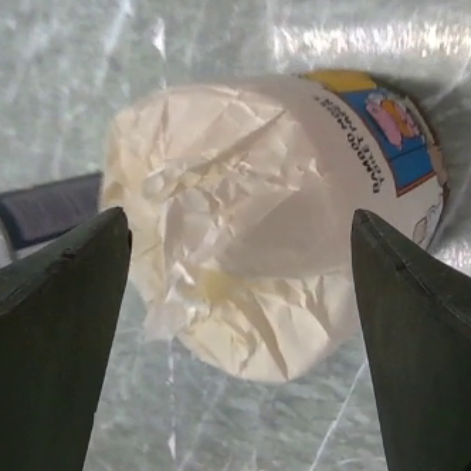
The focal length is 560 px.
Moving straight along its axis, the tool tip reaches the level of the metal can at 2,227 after 3.4 in.
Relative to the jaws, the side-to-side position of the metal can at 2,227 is 5.5 in to the left.
